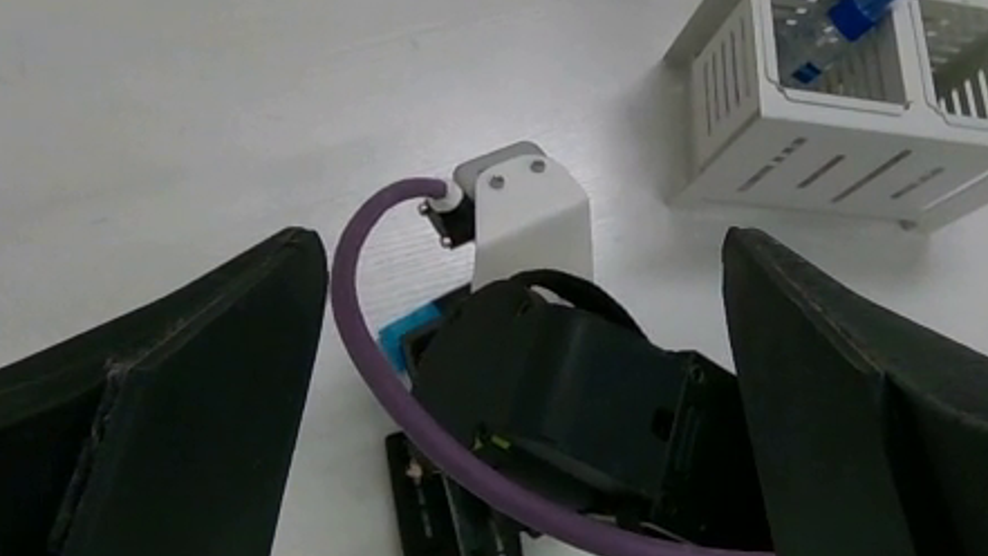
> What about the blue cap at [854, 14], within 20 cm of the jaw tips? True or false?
False.
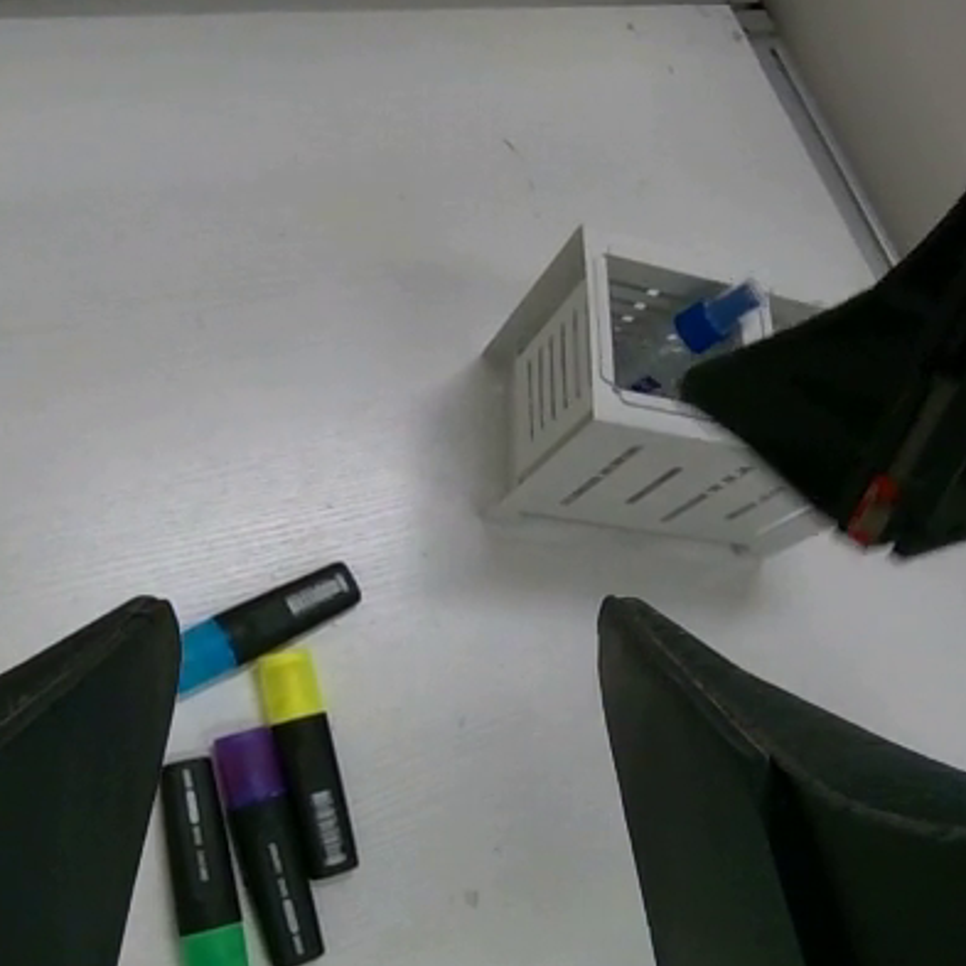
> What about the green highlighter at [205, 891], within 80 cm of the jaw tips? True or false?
True.
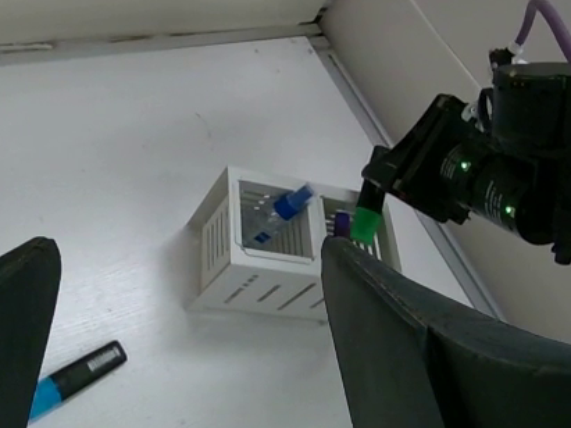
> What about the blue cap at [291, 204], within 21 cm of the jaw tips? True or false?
False.
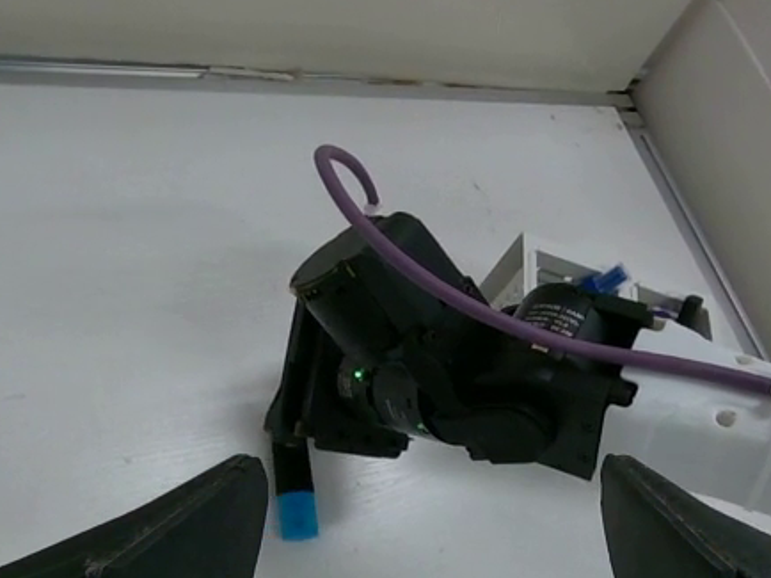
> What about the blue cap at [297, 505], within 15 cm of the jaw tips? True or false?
False.
